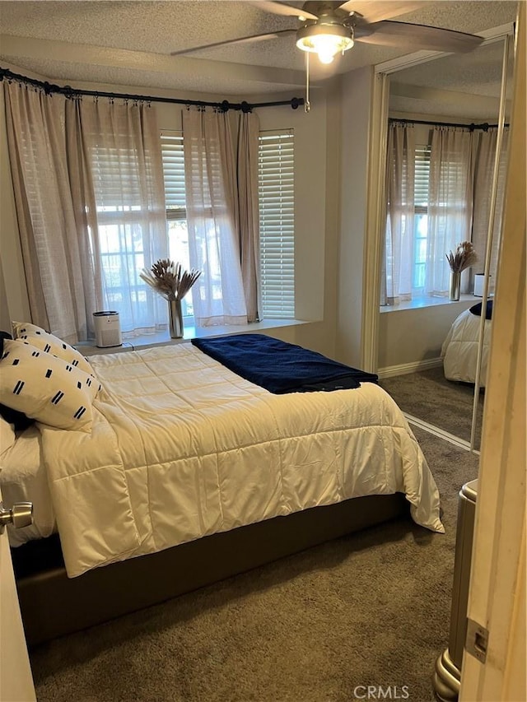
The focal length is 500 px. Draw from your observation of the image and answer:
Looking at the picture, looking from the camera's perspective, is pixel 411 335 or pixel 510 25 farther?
pixel 411 335

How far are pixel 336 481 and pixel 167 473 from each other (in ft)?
2.54

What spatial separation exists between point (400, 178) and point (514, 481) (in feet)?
12.5

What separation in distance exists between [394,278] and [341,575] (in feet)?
8.91

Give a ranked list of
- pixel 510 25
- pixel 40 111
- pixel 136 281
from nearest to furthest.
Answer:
pixel 510 25 < pixel 40 111 < pixel 136 281

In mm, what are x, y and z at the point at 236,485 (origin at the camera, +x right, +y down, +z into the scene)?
(-108, 544, 2027)

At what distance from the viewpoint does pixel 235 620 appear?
194cm

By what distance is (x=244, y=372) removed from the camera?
266 cm

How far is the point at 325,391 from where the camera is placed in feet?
7.69

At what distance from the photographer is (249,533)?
212 cm

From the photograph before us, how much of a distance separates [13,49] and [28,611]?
3.12m

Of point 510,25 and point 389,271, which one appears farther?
point 389,271

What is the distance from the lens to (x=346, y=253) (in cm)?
430

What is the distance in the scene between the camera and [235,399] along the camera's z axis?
2.27 meters

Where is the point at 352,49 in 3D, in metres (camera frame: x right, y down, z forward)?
(0.60, -2.03, 3.38)

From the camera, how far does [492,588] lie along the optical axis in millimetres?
641

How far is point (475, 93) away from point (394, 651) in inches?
129

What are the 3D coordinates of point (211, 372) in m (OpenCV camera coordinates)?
(-0.29, 0.12, 2.75)

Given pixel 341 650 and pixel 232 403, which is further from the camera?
pixel 232 403

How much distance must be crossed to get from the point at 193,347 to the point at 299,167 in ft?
6.65

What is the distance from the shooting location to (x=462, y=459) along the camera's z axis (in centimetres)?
316

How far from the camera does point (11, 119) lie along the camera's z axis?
3.28 metres

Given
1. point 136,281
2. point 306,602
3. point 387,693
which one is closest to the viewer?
point 387,693
